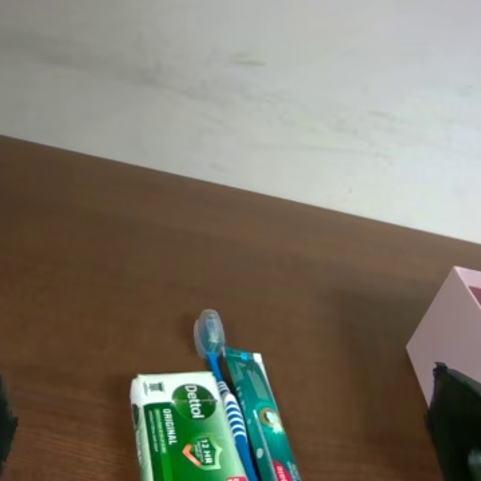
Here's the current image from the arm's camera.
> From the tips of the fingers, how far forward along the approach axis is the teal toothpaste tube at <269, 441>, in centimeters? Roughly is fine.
11 cm
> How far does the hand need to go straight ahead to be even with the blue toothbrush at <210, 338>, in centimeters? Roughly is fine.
19 cm
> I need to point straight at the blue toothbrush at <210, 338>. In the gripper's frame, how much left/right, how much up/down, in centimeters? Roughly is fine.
left: 1 cm / down: 14 cm
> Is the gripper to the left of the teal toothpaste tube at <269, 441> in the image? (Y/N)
Y
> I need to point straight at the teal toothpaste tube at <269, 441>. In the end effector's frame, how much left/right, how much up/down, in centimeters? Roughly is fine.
right: 3 cm / down: 15 cm
